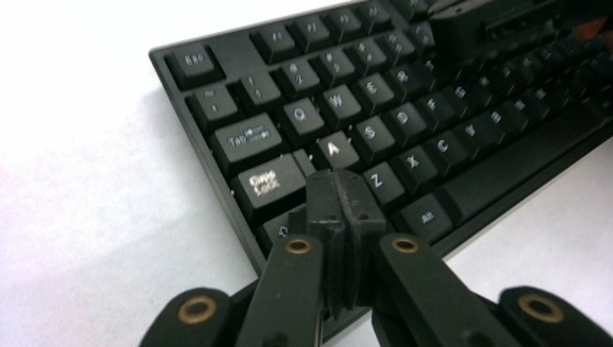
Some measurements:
Operator: The camera defines the axes x right, y down, z forward. What's the position of the key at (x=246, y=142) relative to it in inches?
Robot: -0.9, -0.5, 4.6
